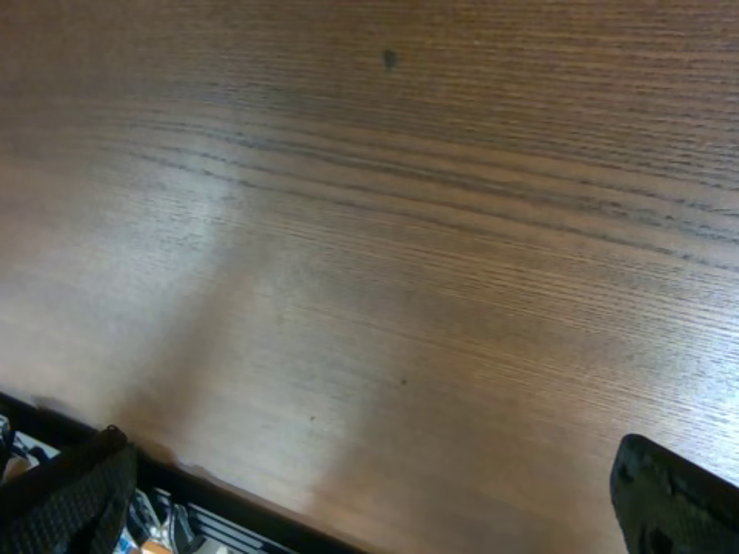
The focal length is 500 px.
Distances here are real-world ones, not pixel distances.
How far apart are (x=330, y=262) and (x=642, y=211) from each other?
14.1cm

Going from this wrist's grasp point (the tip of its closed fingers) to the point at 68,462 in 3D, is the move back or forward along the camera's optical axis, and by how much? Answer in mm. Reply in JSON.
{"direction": "back", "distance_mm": 18}

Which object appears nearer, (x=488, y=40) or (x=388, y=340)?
(x=488, y=40)

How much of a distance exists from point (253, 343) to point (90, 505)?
24.0cm

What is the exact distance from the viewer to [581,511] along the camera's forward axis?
272 millimetres

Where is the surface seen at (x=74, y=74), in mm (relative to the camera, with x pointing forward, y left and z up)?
(260, 155, 106)

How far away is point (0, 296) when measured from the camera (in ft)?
1.450

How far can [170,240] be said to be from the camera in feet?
0.982

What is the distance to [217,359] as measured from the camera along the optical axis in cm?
34.5

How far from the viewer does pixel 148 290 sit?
1.102 ft

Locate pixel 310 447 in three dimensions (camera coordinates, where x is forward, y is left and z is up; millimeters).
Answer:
(355, 42, -121)

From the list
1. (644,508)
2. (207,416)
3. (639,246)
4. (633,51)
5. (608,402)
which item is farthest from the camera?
(207,416)

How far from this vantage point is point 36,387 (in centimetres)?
52.2

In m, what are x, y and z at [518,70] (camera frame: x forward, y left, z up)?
(0.170, -0.051, 0.071)

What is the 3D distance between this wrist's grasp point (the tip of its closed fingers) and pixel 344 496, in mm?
306

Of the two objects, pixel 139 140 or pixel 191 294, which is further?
pixel 191 294

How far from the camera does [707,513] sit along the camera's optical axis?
68 mm

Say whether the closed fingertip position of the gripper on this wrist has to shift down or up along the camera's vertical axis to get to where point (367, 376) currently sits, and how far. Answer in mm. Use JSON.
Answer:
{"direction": "down", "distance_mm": 23}

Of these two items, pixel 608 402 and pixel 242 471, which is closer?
pixel 608 402

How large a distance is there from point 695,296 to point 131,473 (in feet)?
0.631

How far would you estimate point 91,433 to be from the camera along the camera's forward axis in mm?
521

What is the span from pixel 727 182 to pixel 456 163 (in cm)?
9.1

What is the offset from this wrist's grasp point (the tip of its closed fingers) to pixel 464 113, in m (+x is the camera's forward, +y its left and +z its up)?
(0.091, -0.035, 0.096)

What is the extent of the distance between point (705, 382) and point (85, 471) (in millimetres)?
220

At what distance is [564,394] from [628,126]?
0.127m

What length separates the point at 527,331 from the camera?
0.225m

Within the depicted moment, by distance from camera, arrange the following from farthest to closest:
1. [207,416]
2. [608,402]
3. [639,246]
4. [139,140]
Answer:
[207,416], [139,140], [608,402], [639,246]
